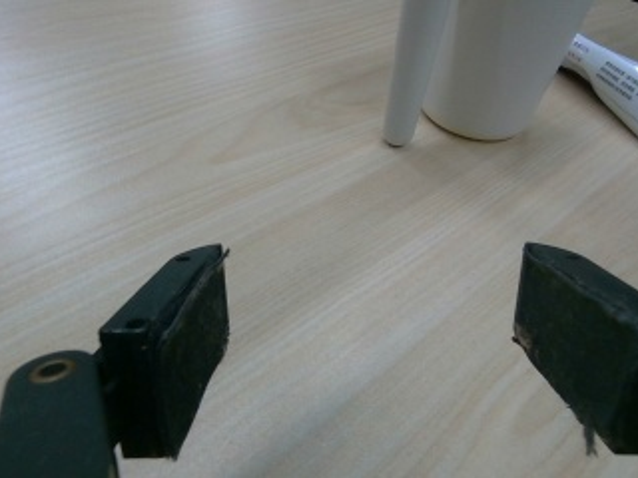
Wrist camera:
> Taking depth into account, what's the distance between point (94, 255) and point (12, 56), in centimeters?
Roughly 18.4 centimeters.
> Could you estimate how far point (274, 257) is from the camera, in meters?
About 0.182 meters from the camera.
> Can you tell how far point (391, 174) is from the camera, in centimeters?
About 22.4 centimeters from the camera.
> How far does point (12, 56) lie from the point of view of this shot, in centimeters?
About 27.5 centimeters from the camera.
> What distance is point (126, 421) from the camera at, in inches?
It's roughly 2.6 inches from the lens.
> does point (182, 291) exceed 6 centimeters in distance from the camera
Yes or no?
Yes.
